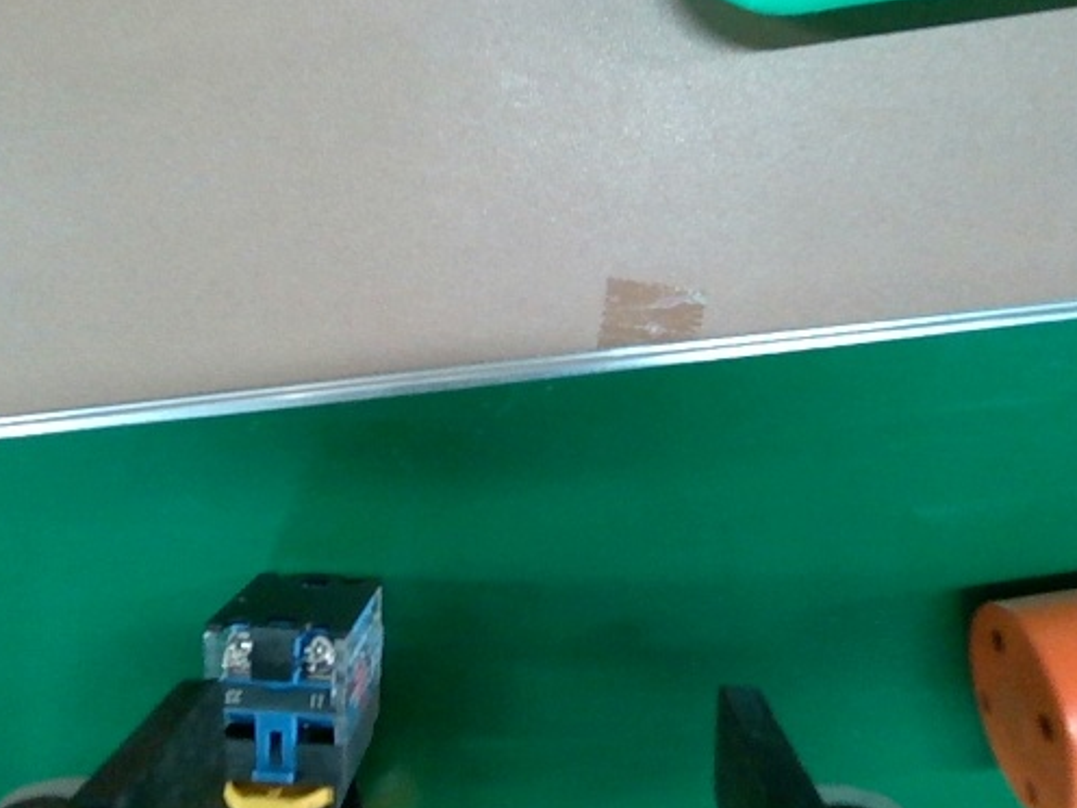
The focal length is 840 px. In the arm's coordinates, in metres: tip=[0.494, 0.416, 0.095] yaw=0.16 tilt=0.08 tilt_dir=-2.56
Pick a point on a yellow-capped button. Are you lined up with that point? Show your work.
Yellow-capped button: pixel (294, 717)
Where the gripper would land: (496, 637)
Gap right in the picture ≈ -0.036 m
Gap up in the picture ≈ 0.000 m
Picture right, in the arm's axes = (cos(yaw), sin(yaw)) = (cos(0.16), sin(0.16)) = (0.987, 0.159)
Picture up, in the arm's axes = (-sin(yaw), cos(yaw)) = (-0.159, 0.987)
Move = gap right × picture right + gap up × picture up = -0.036 × (0.987, 0.159) + 0.000 × (-0.159, 0.987) = (-0.036, -0.006) m
Target = tip + move = (0.494, 0.416) + (-0.036, -0.006) = (0.458, 0.410) m
Length of the move = √((-0.036)² + (-0.006)²) = 0.036 m
Lined up (within 0.02 m)? 0.036 ≥ 0.02, so no
